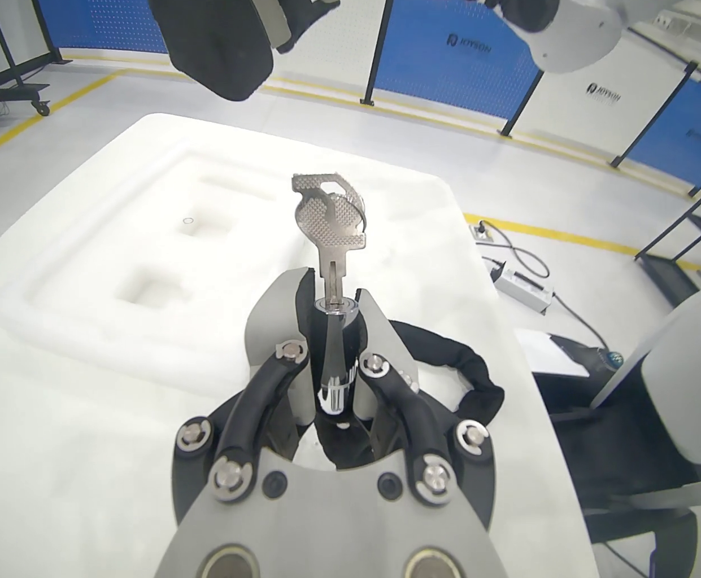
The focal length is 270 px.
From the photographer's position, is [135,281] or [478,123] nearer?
[135,281]

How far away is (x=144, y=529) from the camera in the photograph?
0.144 meters

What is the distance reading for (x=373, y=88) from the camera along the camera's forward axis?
2.504 metres

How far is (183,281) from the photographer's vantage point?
22.9 centimetres

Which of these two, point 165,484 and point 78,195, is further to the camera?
point 78,195

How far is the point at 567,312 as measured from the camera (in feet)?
4.196

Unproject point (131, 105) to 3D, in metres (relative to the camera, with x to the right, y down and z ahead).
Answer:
(-1.548, -1.306, 1.735)

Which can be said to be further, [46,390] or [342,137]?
[342,137]

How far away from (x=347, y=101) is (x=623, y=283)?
2.594 m

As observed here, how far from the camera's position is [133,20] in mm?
1966

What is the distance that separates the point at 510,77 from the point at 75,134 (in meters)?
3.351

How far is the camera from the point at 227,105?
6.606ft

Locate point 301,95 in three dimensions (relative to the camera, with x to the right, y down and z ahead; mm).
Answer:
(-447, -1792, 2453)

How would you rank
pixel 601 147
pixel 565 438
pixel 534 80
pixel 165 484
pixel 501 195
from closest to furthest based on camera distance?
pixel 165 484, pixel 565 438, pixel 501 195, pixel 534 80, pixel 601 147

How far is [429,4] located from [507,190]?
62.27 inches

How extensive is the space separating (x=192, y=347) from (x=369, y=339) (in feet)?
0.512

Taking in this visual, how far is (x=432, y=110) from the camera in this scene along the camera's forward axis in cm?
265.2

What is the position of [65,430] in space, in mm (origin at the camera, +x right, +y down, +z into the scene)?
(-200, 100, 161)

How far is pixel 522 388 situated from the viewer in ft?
0.947

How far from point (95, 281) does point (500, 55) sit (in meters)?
3.221

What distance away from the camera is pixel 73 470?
0.491ft

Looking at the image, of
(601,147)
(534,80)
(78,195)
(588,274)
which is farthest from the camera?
(601,147)

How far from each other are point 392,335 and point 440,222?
1.344 feet
